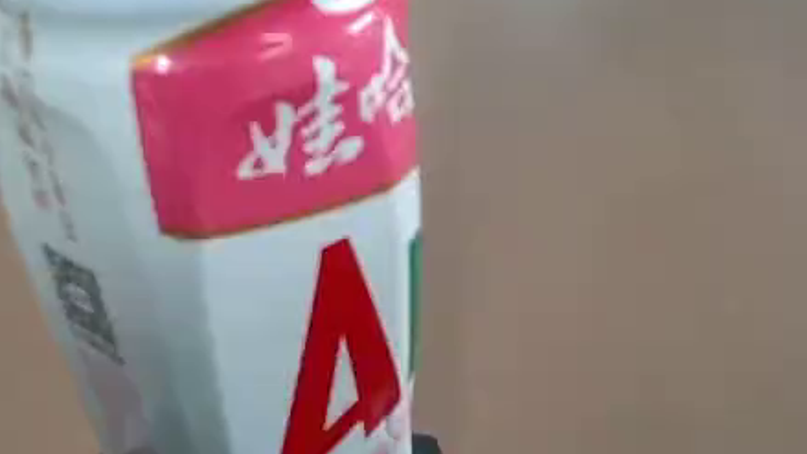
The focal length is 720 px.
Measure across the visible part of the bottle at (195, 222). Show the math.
Real size: about 4.8 cm
Opposite edges: (13, 235), (418, 207)
Size in pixels = sqrt((418 - 13)^2 + (235 - 207)^2) = 406 px
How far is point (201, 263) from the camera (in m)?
0.072
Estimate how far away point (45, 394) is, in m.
0.232
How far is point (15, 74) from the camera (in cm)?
6.9
